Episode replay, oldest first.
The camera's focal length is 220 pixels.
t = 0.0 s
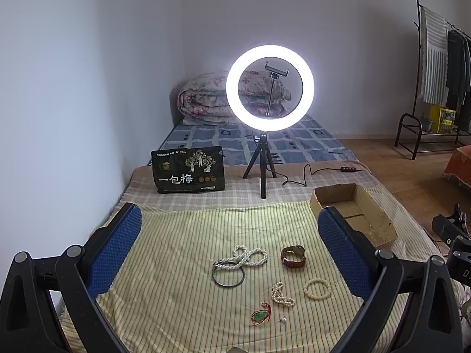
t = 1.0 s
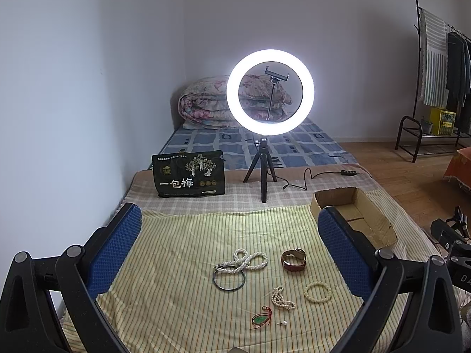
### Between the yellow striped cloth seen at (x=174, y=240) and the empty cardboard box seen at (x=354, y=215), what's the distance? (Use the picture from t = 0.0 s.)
0.515 metres

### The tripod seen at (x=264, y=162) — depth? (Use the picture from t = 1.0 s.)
It's about 0.698 metres away.

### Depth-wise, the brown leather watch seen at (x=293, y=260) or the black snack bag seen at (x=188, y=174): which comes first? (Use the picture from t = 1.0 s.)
The brown leather watch sits closer.

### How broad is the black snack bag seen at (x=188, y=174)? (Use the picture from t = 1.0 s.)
My estimate is 0.150 metres.

